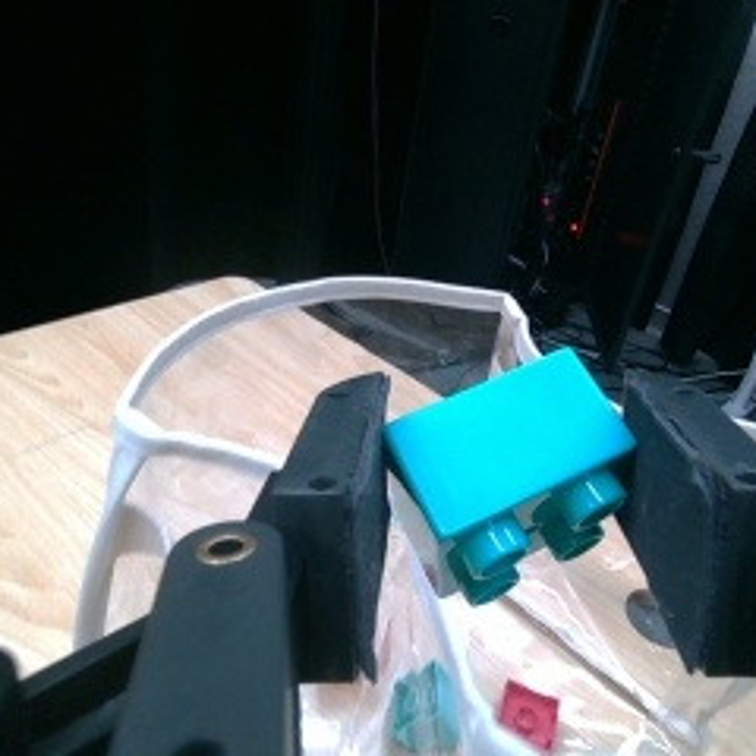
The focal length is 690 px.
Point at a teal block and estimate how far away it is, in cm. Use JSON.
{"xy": [502, 455], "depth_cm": 9.4}
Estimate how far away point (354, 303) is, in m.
0.32
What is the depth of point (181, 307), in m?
0.67
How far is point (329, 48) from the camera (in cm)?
145.5
